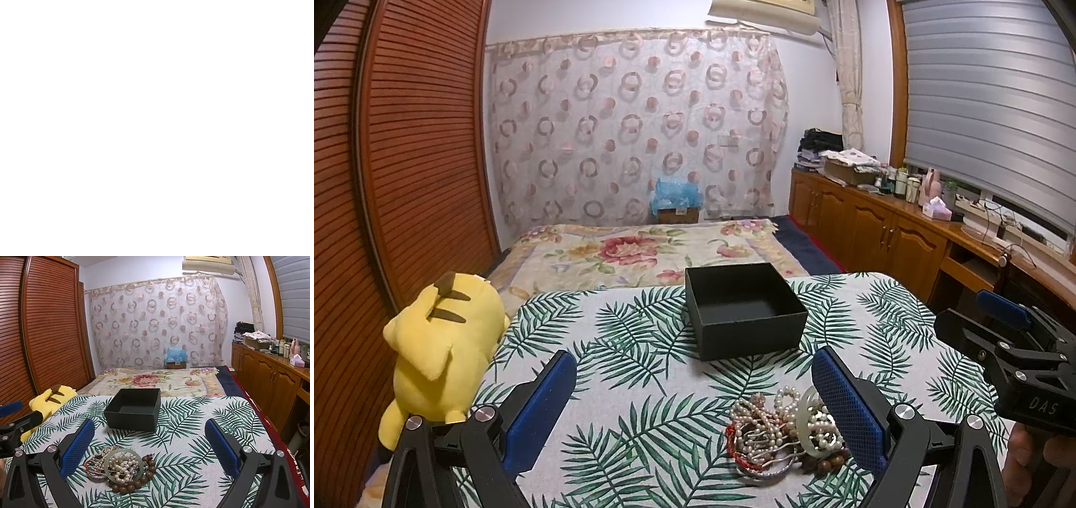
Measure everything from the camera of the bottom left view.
Measured in 3D, the distance from pixel (122, 329) to pixel (233, 347) is 1.9 m.
For pixel (193, 473) versus pixel (86, 277), the deeper object is pixel (86, 277).
Seen from the camera, pixel (143, 307) lies at a depth of 2.0 m.
When pixel (233, 347) and pixel (116, 494) are compared by camera distance, the farther is pixel (233, 347).
The z-distance from the camera to pixel (243, 322) is 1.8 m.
